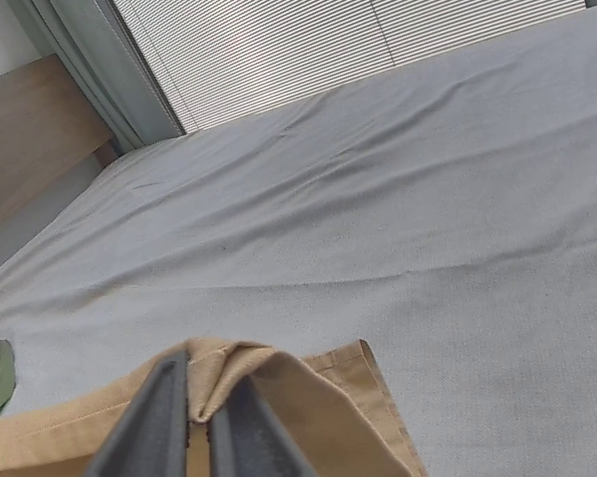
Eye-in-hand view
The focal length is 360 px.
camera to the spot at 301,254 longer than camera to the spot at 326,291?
yes
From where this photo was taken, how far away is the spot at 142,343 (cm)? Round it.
~37 cm
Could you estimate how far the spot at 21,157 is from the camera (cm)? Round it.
~84 cm
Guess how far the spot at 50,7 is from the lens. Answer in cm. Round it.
~81 cm
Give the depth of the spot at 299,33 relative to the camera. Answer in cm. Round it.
~92 cm
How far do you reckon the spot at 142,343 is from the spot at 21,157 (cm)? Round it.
~88 cm
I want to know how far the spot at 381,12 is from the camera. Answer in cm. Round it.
~86 cm
